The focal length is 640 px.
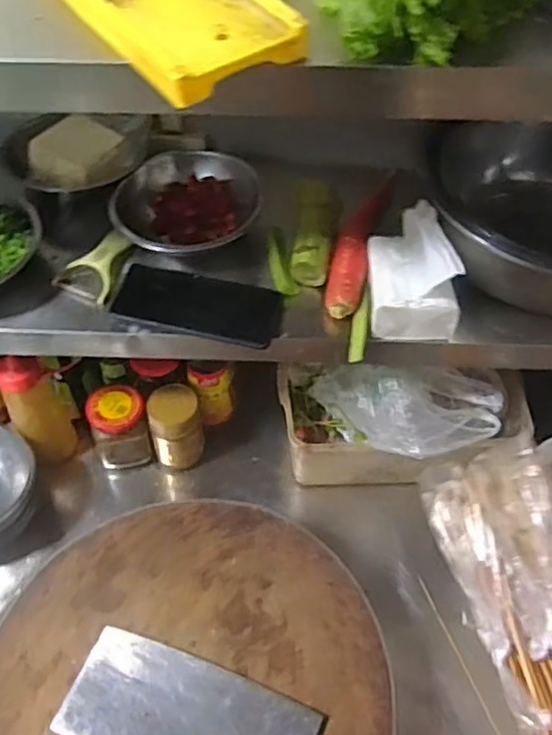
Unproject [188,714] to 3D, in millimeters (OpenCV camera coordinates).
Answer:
(-85, 338, 619)

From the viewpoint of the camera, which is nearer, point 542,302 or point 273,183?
point 542,302

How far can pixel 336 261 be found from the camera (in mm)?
673

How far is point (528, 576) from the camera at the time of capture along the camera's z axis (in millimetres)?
455

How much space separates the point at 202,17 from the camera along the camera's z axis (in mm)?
426

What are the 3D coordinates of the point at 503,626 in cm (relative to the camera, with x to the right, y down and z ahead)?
(16.5, 18.7, 45.4)

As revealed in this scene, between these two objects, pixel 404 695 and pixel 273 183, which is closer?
pixel 404 695

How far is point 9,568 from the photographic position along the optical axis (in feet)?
2.63

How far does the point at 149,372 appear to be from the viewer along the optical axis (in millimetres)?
822

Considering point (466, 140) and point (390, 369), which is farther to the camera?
point (390, 369)

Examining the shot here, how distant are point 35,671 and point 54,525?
0.833 feet

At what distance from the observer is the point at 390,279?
2.072 feet

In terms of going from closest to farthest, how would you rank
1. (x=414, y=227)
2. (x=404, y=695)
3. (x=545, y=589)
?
(x=545, y=589)
(x=414, y=227)
(x=404, y=695)

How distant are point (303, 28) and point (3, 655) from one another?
643 mm

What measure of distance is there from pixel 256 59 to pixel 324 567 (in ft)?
1.72

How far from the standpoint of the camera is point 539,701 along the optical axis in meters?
0.43

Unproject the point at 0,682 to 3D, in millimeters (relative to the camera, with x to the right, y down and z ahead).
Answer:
(-274, 314, 639)

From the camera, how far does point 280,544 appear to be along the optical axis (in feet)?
2.38

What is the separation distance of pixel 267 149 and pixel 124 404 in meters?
0.38

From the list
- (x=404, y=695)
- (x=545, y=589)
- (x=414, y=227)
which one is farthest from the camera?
(x=404, y=695)

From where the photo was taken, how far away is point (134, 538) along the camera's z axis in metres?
0.73

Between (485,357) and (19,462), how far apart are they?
2.030 feet

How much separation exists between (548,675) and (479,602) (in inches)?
2.52
